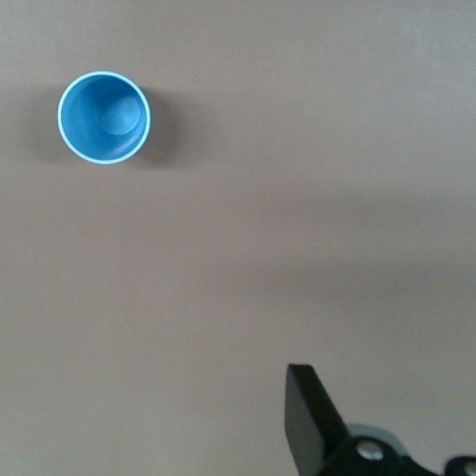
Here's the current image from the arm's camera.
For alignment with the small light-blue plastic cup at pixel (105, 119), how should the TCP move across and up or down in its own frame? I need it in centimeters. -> Left by 5.9 centimeters and up by 8.8 centimeters.
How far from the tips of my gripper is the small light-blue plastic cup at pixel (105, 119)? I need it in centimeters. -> 40.1 centimeters.
